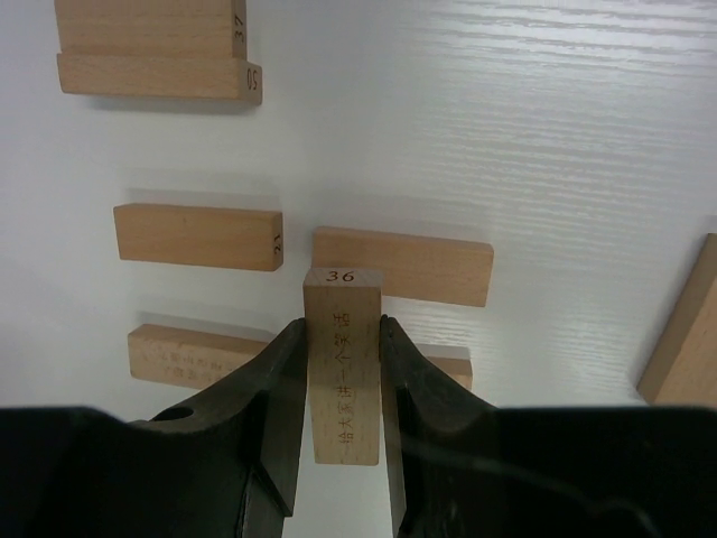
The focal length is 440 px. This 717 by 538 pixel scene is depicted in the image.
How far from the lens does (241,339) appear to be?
22.1cm

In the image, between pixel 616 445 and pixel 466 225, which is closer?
pixel 616 445

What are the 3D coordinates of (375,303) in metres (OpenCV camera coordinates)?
(0.005, 0.010, 0.140)

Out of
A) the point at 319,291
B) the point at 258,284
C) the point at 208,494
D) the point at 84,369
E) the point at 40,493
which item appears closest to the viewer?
the point at 40,493

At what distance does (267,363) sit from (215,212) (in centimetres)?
11.1

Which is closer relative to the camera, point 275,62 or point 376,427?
point 376,427

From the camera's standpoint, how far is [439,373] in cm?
9.6

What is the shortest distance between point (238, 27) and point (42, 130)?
0.366ft

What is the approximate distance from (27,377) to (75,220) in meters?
0.11

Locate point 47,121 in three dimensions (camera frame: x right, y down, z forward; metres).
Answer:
(-0.146, -0.070, 0.204)

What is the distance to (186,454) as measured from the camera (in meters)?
0.04

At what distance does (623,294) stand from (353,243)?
116 mm

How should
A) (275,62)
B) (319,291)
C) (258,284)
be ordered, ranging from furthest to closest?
(258,284), (275,62), (319,291)

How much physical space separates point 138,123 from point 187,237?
5.6 centimetres

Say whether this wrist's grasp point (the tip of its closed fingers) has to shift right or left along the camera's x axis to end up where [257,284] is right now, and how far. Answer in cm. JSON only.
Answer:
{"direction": "left", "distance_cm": 4.4}

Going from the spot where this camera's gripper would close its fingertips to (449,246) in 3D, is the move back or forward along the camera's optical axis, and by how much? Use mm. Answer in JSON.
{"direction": "forward", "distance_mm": 31}

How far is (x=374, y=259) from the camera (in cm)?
18.4

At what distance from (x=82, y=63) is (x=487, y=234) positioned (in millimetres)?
176

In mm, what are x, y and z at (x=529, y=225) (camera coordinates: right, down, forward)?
(70, -19, 184)

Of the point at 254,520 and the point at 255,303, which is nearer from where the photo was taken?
the point at 254,520

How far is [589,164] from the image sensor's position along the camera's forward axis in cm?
17.3

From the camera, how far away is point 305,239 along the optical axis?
201mm

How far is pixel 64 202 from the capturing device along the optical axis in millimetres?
215

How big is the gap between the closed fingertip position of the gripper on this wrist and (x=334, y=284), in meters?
0.02

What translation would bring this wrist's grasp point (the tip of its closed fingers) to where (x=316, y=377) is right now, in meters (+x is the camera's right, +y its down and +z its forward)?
(-0.010, 0.017, 0.002)

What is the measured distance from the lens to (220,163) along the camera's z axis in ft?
0.65

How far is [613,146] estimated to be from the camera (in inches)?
6.69
